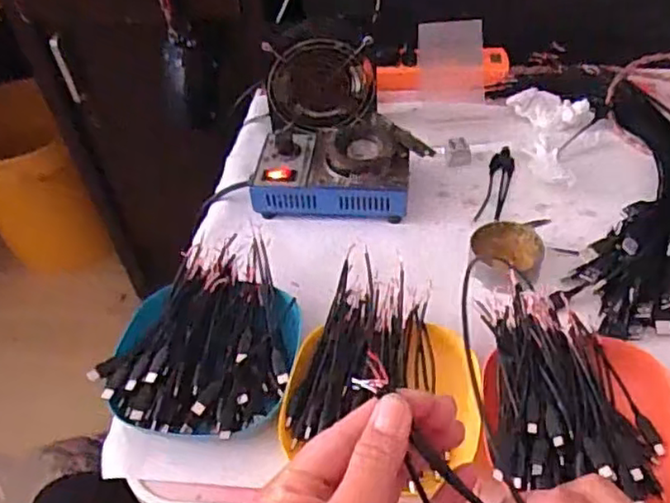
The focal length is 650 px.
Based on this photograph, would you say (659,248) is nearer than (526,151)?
Yes

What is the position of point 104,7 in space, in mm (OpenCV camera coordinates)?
(-281, -298, 818)

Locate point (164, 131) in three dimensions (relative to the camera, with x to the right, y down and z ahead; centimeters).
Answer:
(-23.6, -16.6, 92.5)

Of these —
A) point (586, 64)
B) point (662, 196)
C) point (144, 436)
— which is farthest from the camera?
point (586, 64)

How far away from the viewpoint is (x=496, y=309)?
484 millimetres

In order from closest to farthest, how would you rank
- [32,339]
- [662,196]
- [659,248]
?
1. [659,248]
2. [662,196]
3. [32,339]

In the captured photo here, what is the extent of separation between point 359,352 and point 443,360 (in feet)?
0.206

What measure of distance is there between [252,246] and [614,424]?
31.8 cm

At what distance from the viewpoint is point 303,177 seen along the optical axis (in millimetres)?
627

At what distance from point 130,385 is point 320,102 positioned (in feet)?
1.235

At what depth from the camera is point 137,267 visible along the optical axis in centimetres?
115.7

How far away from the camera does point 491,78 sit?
77.0 centimetres

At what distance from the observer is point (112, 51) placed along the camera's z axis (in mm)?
867

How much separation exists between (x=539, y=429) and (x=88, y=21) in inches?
28.95

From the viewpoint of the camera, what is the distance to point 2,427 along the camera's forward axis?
1.431 meters

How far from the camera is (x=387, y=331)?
1.635 ft

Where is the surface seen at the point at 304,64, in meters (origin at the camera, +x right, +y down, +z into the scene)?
(-0.032, -0.199, 0.701)

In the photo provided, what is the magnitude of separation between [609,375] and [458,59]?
0.412m

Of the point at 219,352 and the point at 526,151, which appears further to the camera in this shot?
the point at 526,151

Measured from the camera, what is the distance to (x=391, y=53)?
78.7 cm

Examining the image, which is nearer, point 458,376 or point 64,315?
point 458,376

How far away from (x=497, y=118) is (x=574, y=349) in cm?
33.3

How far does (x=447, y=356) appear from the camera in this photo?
48.7 centimetres
